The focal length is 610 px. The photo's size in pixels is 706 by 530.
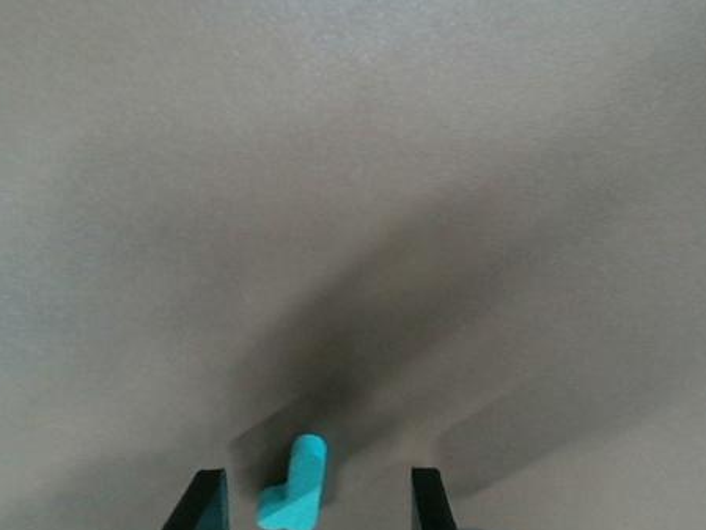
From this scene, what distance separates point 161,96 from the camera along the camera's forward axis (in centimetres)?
13.7

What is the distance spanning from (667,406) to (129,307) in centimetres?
14.1

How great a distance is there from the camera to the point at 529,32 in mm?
133

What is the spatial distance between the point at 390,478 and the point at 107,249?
94mm

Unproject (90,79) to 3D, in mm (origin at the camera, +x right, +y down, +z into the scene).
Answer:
(-58, -41, 135)

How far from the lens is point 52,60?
0.441 ft

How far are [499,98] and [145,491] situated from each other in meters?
0.137

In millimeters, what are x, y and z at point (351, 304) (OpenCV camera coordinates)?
(0, 10, 150)

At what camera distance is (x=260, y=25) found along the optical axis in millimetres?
132

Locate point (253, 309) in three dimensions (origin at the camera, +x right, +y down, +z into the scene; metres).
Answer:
(-0.024, 0.011, 0.151)

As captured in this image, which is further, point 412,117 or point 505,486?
point 505,486

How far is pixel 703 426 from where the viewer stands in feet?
0.526

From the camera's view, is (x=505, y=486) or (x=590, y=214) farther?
(x=505, y=486)

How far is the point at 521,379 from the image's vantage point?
0.512ft

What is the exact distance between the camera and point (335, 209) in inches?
5.66

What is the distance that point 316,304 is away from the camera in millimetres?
150

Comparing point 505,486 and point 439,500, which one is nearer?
point 439,500

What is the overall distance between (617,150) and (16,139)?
13.8cm

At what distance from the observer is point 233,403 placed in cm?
15.8

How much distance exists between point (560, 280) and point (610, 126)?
3.8 centimetres

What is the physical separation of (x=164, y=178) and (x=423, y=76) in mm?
64
